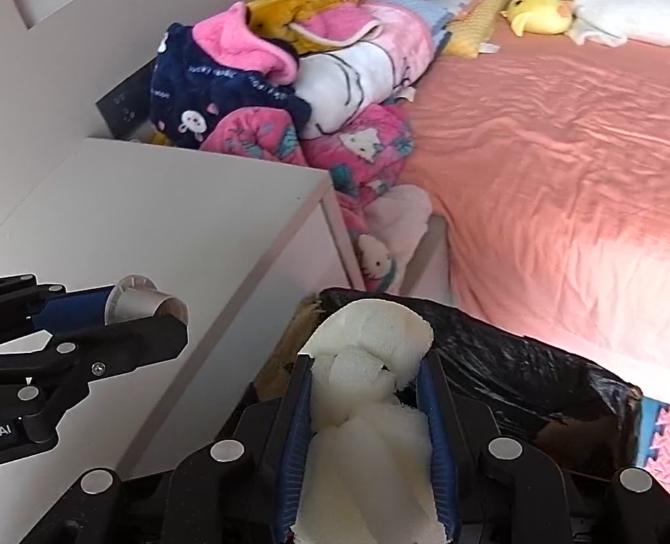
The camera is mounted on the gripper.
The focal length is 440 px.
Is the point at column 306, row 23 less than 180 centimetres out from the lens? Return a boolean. True
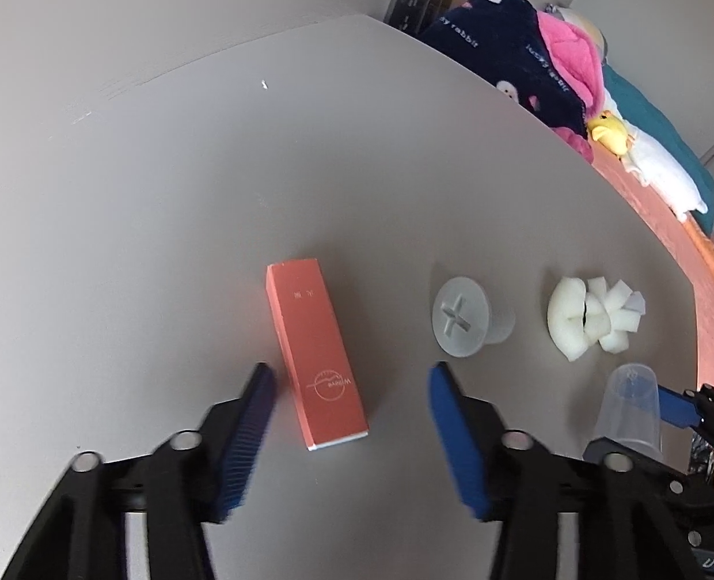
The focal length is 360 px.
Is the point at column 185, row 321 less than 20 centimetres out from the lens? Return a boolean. True
